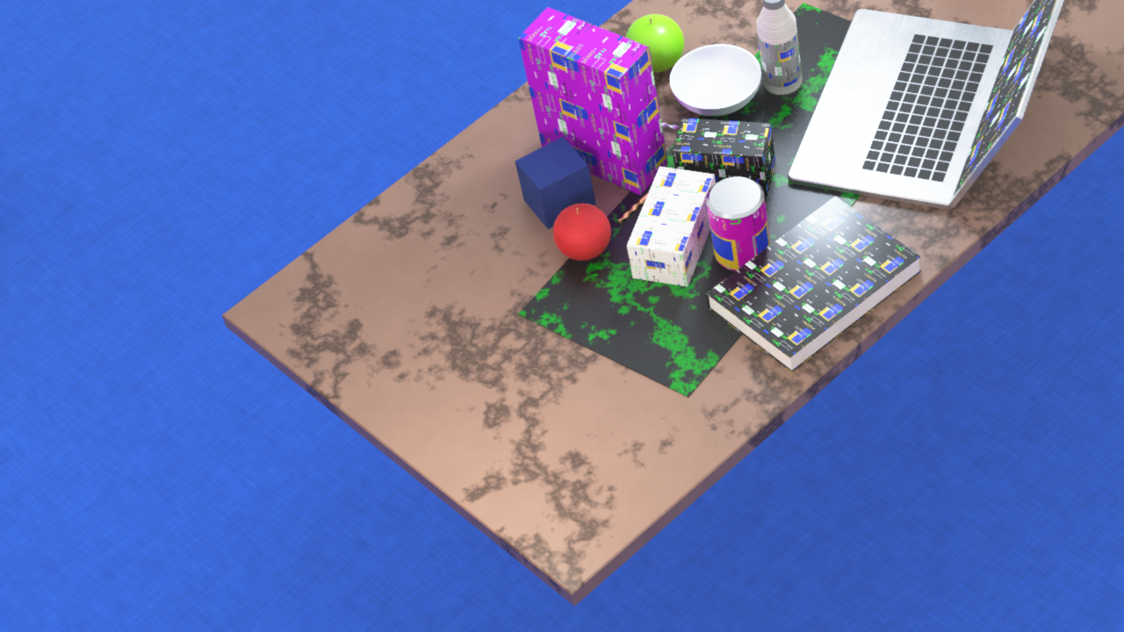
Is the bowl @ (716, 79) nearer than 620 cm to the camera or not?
yes
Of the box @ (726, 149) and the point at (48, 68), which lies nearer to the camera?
the box @ (726, 149)
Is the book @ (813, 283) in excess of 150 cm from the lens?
yes
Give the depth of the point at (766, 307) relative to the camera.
334 cm
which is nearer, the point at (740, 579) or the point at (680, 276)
the point at (680, 276)
